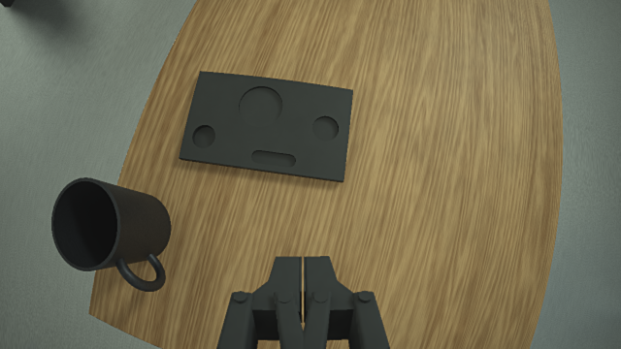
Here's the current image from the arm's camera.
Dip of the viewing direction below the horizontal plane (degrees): 80
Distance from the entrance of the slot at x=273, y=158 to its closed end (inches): 0.2
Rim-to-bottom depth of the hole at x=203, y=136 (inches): 0.3
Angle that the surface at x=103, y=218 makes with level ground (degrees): 90
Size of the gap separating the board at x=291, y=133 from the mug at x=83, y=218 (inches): 2.1
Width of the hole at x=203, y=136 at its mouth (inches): 1.1
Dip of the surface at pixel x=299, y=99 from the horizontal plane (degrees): 0
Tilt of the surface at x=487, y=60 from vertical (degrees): 90
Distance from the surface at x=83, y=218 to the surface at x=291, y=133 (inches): 9.4
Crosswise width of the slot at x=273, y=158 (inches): 0.6
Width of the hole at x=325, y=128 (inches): 1.1
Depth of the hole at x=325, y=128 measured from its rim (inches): 0.2
